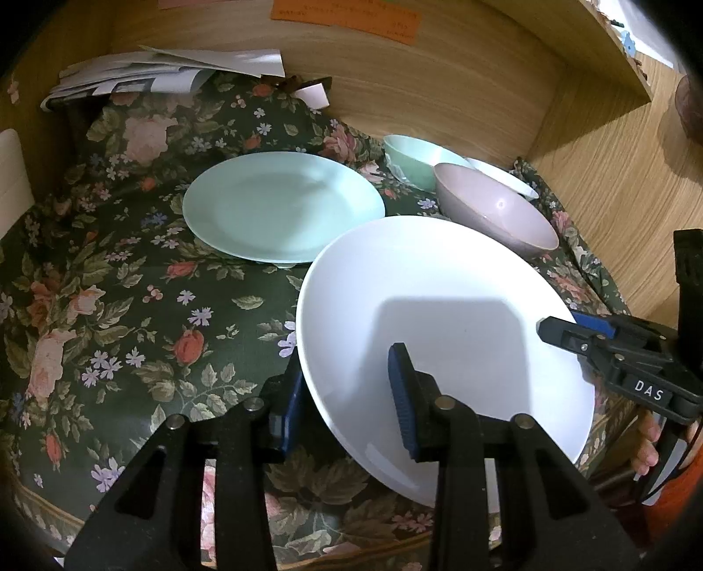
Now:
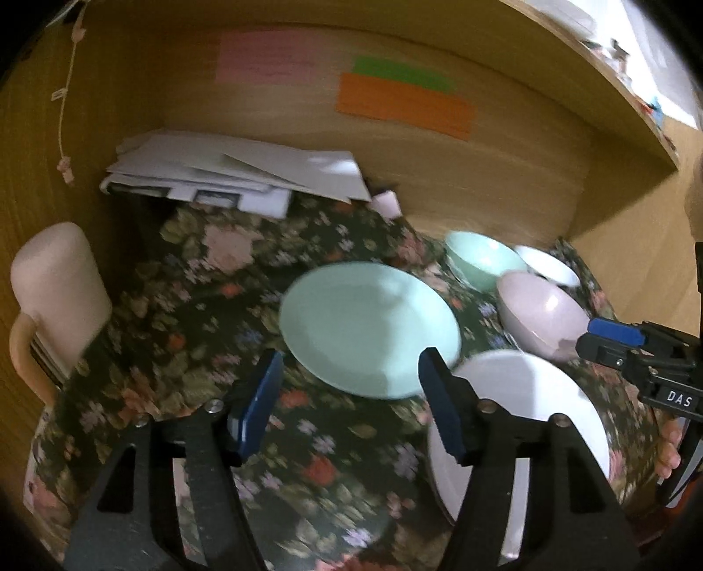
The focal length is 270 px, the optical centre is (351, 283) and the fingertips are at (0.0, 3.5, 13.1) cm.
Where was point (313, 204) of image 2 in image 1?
[229, 88]
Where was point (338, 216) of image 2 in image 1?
[256, 100]
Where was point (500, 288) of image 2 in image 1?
[440, 175]
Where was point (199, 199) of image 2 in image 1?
[118, 89]
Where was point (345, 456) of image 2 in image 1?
[221, 331]
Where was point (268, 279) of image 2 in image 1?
[186, 171]
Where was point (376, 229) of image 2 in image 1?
[298, 115]
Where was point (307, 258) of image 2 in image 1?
[223, 144]
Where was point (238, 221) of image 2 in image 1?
[156, 110]
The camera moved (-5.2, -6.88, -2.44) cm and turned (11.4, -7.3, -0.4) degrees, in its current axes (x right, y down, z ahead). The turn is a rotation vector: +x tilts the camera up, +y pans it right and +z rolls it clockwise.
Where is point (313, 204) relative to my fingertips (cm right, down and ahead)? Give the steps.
In image 1: (229, 88)
Lens distortion: too large to triangulate
Depth by eye ≈ 26.8 cm
Right of the camera ≈ -3.9 cm
Down from the camera ≈ -8.2 cm
From the fingertips = (right, down, depth) - fingertips = (-3.9, -8.2, 26.8) - (0.0, 3.5, 13.1) = (-3.9, -11.7, 13.7) cm
Would closing now pinch that exact spot? no
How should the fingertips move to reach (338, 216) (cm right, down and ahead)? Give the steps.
In image 1: (256, 100)
Lens distortion: too large to triangulate
Depth by eye ≈ 28.6 cm
Right of the camera = (x - centre x) * depth / focal length = (338 - 351) * 28.6 / 270 = -1.4 cm
Down from the camera = (y - centre y) * depth / focal length = (216 - 283) * 28.6 / 270 = -7.1 cm
From the fingertips = (right, down, depth) - fingertips = (-1.4, -7.1, 28.6) - (0.0, 3.5, 13.1) = (-1.4, -10.6, 15.5) cm
Would closing now pinch that exact spot? no
